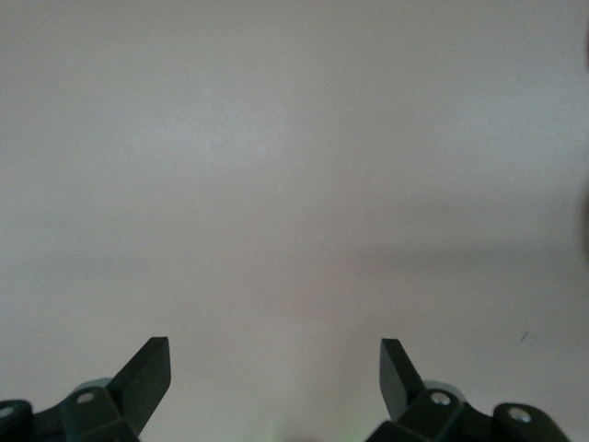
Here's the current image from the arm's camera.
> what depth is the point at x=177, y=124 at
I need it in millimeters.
Somewhere near 604 mm.
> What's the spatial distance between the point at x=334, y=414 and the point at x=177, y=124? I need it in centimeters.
Estimated: 59.9 cm.
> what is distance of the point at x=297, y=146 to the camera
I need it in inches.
Maybe 22.9 in.
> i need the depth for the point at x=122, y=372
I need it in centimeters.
Approximately 12.0 cm.
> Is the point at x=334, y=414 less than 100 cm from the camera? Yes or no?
Yes
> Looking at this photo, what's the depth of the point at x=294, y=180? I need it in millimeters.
Maybe 592 mm.
